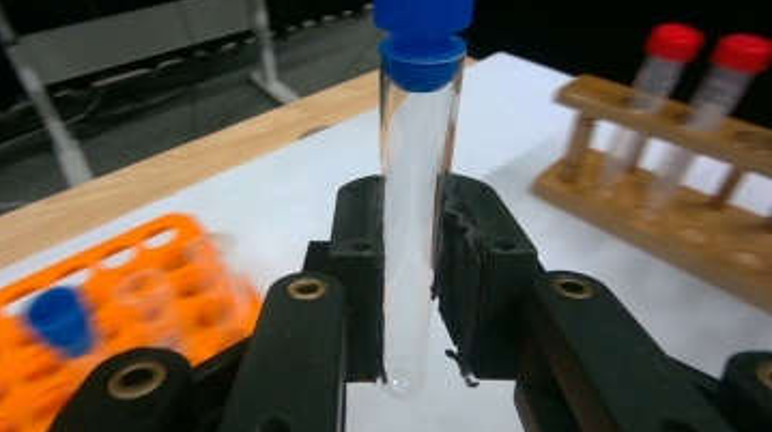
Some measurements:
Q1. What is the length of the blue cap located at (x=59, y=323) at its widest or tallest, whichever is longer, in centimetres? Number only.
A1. 2.2

